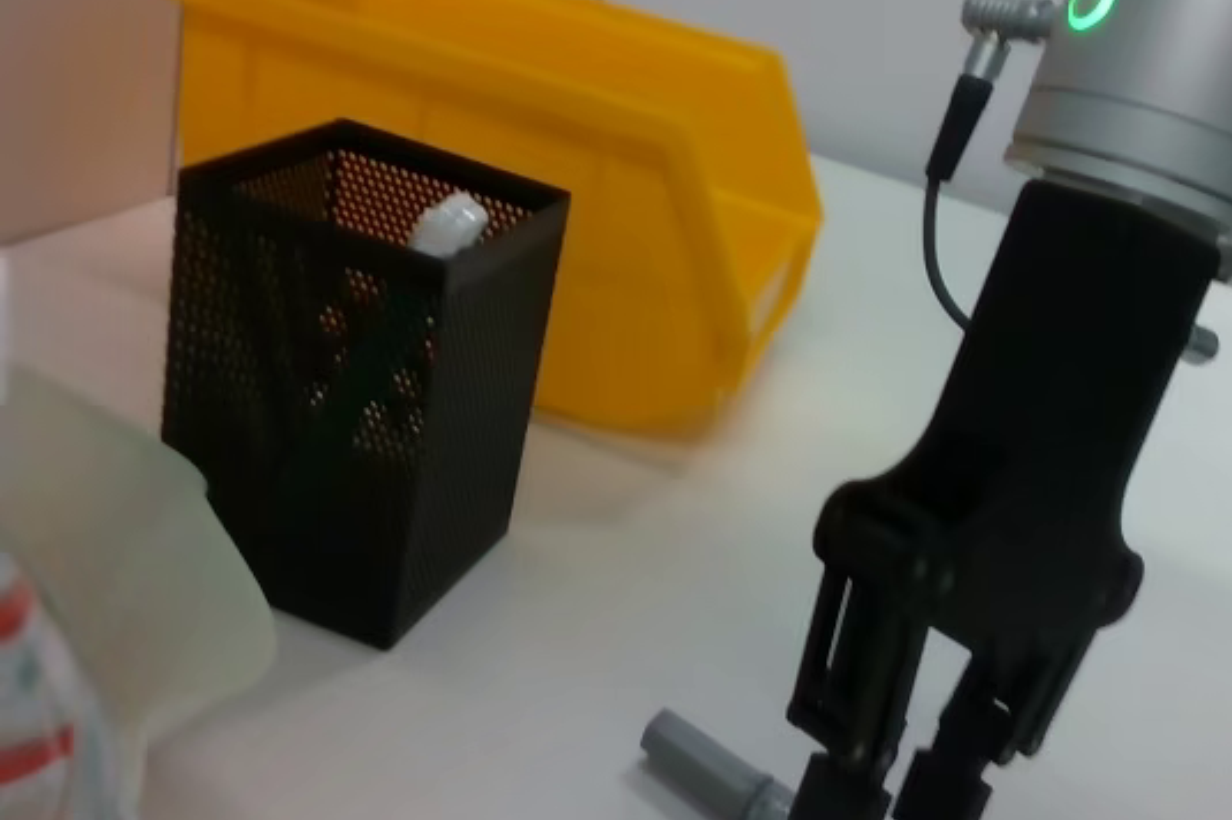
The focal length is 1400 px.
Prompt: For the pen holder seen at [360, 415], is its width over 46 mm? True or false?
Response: True

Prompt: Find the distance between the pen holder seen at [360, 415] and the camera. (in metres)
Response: 0.337

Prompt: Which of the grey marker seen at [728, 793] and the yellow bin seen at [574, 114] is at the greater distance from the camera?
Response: yellow bin

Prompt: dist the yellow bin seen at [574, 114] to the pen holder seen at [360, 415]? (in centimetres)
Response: 14.2

